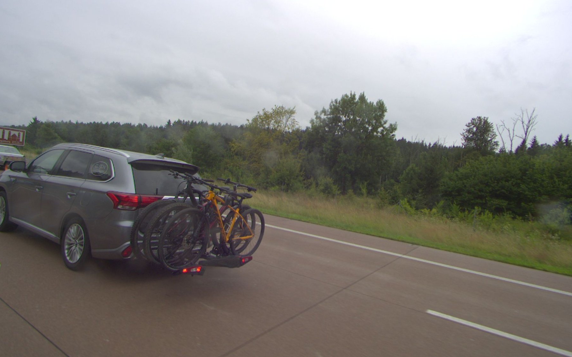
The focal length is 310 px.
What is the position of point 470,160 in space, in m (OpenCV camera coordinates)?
(19.71, -1.84, 33.07)

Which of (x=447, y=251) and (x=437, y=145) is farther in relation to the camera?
(x=437, y=145)

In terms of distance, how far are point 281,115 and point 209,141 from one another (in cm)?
1112

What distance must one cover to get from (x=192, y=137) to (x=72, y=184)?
1711 inches

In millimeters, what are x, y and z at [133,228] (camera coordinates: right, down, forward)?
(-1661, 527, 3474)

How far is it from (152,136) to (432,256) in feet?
246

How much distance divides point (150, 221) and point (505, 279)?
7.50 metres

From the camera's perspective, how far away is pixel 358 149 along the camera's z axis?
139 feet

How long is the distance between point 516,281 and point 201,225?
7307 mm

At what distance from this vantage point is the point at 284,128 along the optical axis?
4775 centimetres

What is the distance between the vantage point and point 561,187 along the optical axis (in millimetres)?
27071

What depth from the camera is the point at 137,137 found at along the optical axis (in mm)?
63642

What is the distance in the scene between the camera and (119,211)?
12.2ft

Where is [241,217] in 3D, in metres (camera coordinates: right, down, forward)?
(-0.48, 0.41, 3.42)

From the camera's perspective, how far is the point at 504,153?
3163cm

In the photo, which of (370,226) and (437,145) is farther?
(437,145)

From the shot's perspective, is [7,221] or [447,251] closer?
[7,221]

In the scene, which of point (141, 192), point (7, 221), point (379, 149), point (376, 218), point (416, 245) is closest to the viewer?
point (141, 192)

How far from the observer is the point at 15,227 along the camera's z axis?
6059 mm

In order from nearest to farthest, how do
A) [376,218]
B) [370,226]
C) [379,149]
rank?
[370,226] → [376,218] → [379,149]

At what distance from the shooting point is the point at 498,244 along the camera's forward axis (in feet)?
41.5

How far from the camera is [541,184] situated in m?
29.9

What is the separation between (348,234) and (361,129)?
27.5 metres
